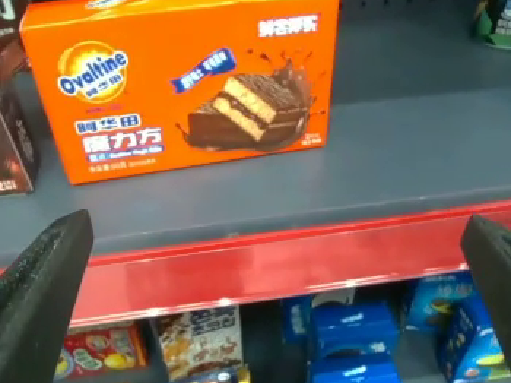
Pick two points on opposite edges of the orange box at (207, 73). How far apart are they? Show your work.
Physical size ≈ 17.0 cm
Edge pixels: (41, 96), (333, 57)
Apparent size = √((333 - 41)² + (96 - 57)²) = 295 px
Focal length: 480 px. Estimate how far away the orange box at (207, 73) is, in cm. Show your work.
Distance = focal length · physical size / apparent size = 480 · 17.0 / 295 = 27.7 cm
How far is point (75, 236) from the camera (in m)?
0.116
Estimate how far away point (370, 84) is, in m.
0.399
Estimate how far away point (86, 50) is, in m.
0.255
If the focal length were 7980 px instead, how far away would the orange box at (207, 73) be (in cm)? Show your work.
Distance = focal length · physical size / apparent size = 7980 · 17.0 / 295 = 459.9 cm
